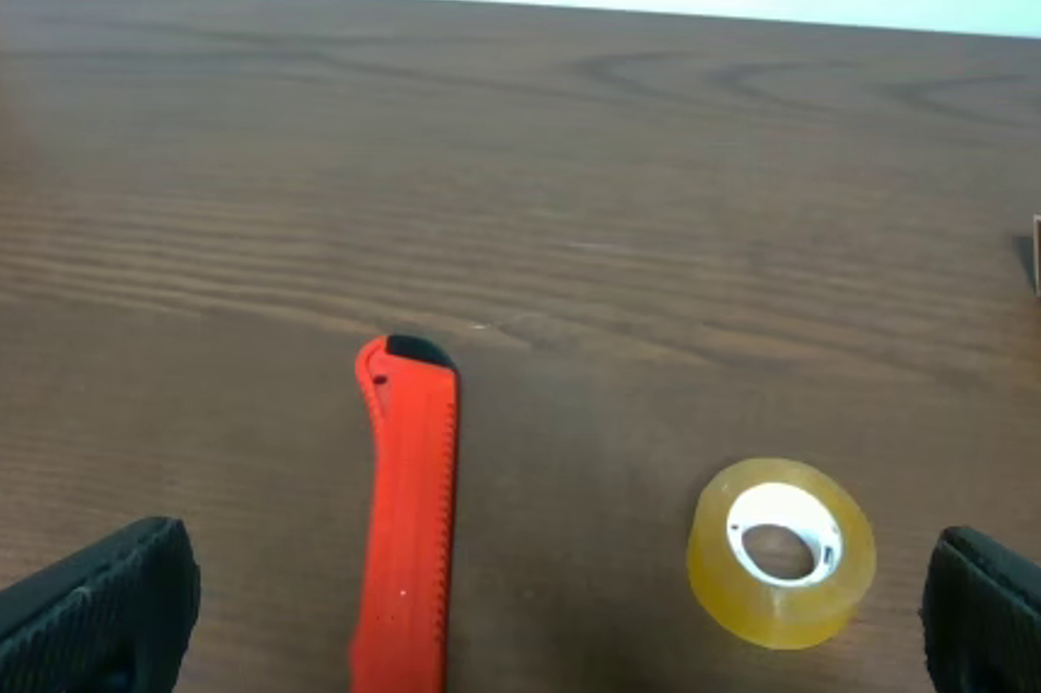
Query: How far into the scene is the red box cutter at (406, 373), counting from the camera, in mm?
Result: 283 millimetres
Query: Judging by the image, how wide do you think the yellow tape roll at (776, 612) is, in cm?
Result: 5.2 centimetres
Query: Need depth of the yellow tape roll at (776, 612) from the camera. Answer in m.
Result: 0.222 metres
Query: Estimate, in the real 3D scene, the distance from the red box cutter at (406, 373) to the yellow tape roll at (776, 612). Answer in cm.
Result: 14.5 centimetres
